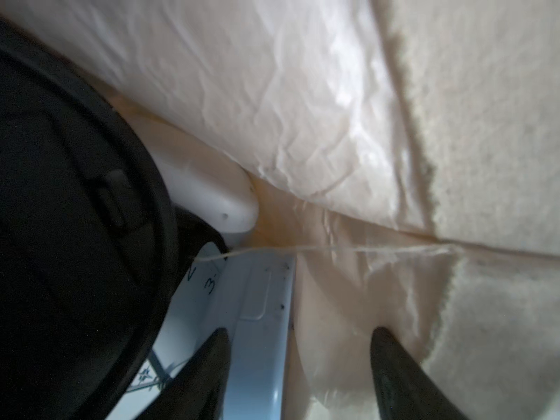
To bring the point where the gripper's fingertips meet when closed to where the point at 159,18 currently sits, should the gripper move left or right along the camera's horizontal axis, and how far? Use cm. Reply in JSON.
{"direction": "left", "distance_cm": 3.7}

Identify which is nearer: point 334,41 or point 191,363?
point 334,41

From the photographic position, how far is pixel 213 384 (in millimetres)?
77

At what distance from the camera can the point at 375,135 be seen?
5.9 cm

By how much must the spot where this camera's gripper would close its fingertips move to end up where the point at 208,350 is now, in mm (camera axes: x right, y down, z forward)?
(-32, -6, -14)

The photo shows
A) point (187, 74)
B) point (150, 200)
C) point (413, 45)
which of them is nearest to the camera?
point (413, 45)

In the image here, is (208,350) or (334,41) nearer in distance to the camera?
(334,41)

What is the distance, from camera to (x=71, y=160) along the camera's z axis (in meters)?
0.082

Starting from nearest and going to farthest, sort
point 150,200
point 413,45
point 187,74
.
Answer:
point 413,45
point 187,74
point 150,200

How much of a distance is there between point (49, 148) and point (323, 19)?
87mm

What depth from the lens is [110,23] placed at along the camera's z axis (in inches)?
2.61

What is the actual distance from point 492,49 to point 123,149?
0.105 m

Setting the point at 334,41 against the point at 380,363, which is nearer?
the point at 334,41

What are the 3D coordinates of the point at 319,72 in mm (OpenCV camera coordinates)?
(9, -30, 54)

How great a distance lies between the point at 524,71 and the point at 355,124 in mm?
34

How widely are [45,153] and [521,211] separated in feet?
0.457

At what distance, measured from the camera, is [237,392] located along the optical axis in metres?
0.082

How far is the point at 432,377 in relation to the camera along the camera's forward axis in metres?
0.090

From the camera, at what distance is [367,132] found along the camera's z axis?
5.9 centimetres

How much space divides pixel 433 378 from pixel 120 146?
0.143m

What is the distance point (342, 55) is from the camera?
51 mm

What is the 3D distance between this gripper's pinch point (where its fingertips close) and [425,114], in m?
0.086

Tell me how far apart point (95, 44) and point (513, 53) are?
0.343ft

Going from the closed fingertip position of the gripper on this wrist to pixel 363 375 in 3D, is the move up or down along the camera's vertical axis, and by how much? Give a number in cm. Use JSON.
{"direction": "down", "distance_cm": 2.0}

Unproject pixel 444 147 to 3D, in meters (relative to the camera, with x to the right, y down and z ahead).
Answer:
(0.040, -0.014, 0.053)

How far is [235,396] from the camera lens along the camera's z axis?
3.24 inches

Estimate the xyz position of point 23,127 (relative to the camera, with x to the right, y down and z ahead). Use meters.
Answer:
(-0.074, -0.022, 0.075)
